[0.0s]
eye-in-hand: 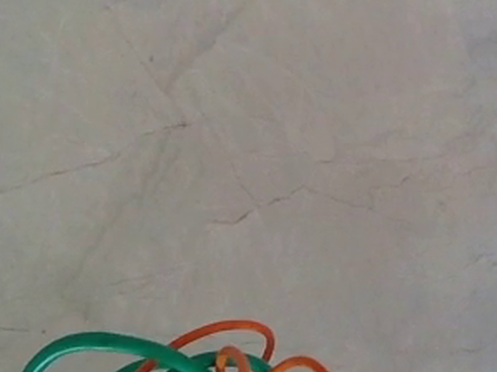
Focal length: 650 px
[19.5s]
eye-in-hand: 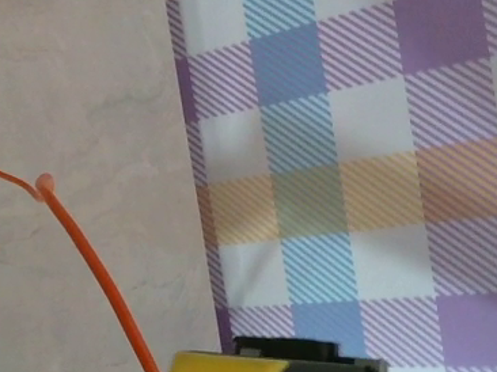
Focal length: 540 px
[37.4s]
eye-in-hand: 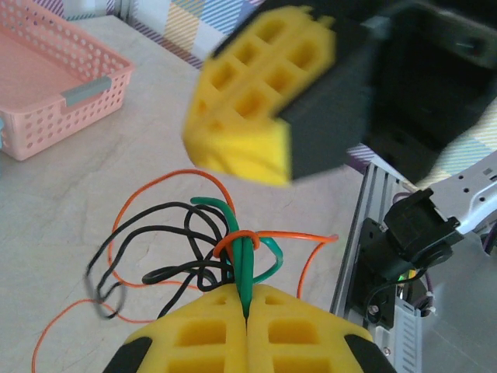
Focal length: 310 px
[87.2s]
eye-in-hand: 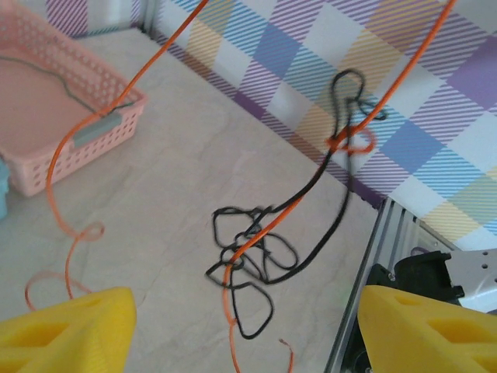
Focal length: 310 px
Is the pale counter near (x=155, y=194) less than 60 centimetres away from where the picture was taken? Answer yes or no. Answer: yes
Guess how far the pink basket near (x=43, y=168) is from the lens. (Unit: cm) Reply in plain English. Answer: Along the camera's viewing axis, the pink basket near (x=43, y=168) is 36 centimetres out.
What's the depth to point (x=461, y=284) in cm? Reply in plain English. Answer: Seen from the camera, point (x=461, y=284) lies at a depth of 34 centimetres.
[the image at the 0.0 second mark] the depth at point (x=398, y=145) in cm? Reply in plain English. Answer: From the lens, point (x=398, y=145) is about 40 centimetres away.
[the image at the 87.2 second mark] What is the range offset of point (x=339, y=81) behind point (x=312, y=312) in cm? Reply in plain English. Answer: Along the depth axis, point (x=339, y=81) lies beyond point (x=312, y=312) by 19 centimetres.
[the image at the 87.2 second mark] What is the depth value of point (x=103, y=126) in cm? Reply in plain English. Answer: Looking through the camera, point (x=103, y=126) is about 39 centimetres away.
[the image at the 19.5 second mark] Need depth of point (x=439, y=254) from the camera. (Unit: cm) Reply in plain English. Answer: Point (x=439, y=254) sits 66 centimetres from the camera.
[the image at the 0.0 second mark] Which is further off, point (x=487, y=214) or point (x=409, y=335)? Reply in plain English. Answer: Between point (x=487, y=214) and point (x=409, y=335), the object deeper in the scene is point (x=487, y=214).
